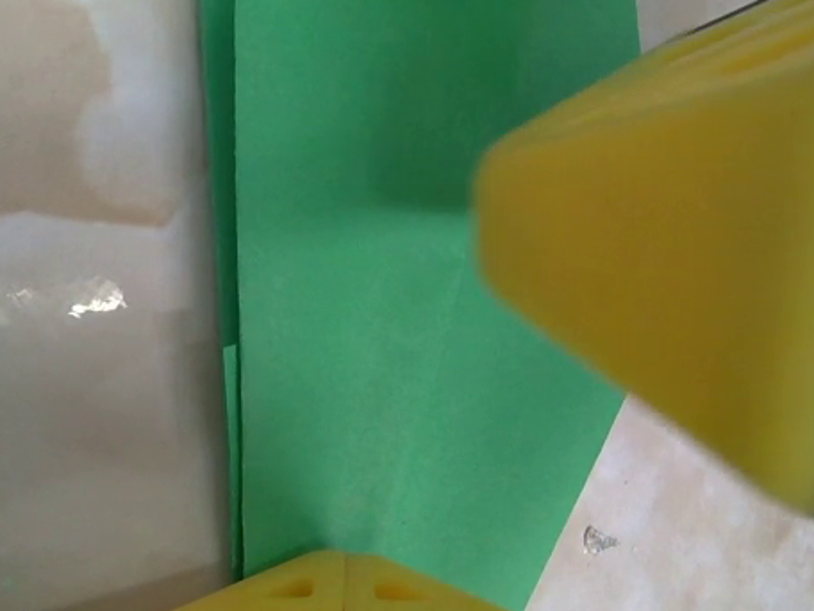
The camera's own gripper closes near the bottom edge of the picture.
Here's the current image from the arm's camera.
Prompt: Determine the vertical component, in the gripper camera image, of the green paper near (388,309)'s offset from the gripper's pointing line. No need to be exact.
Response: Target offset 0.03 m up.

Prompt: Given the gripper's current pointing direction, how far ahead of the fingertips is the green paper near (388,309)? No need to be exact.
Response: It's 0.02 m.

